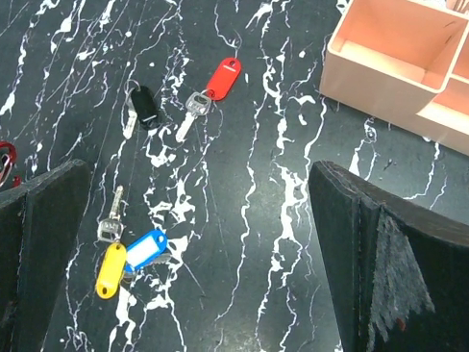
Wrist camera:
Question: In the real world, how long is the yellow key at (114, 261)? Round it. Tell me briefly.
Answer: I'd guess 2 inches.

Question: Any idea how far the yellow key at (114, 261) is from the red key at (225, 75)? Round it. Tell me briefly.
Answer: ~8 inches

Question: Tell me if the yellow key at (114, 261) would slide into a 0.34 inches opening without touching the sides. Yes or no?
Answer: no

